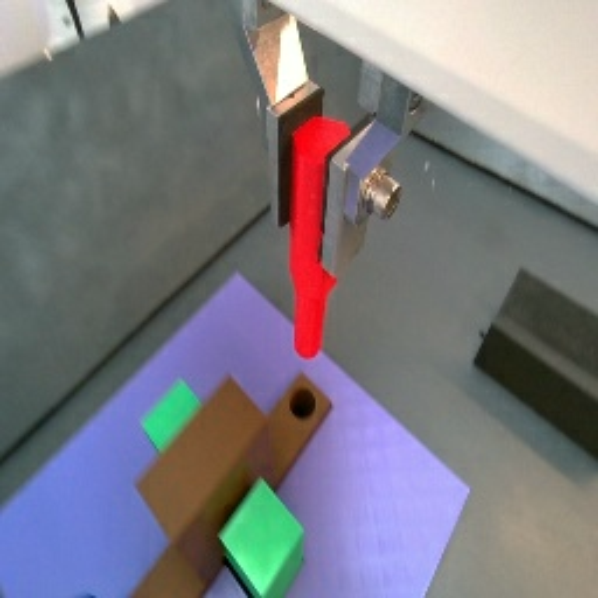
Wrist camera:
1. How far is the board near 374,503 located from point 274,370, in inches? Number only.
4.1
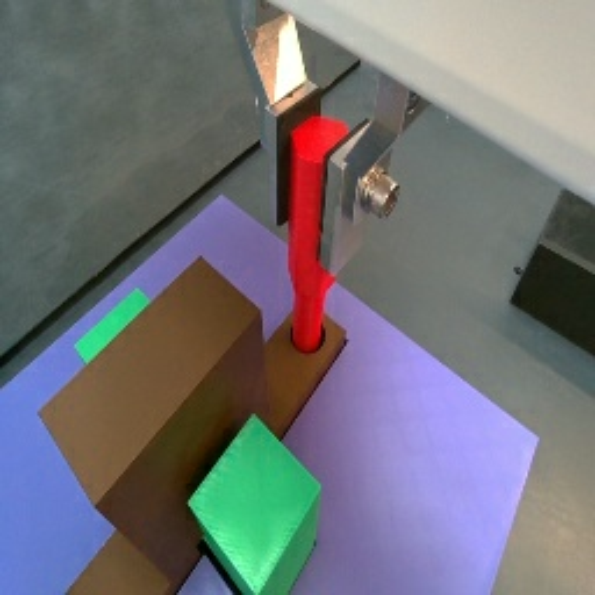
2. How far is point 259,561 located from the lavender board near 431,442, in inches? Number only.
4.2
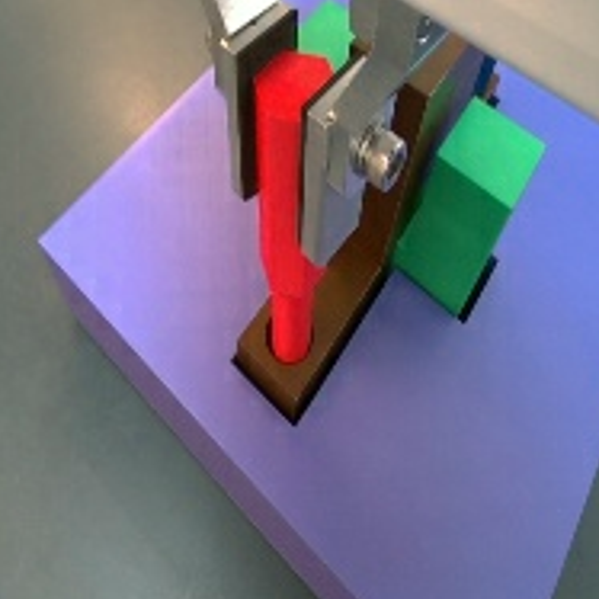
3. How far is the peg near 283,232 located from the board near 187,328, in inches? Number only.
2.7
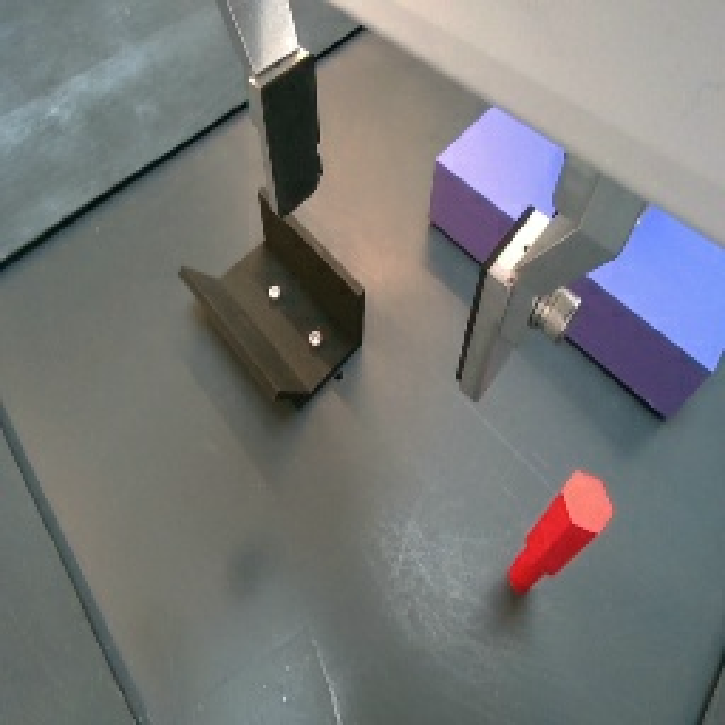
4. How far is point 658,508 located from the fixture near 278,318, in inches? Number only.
11.6
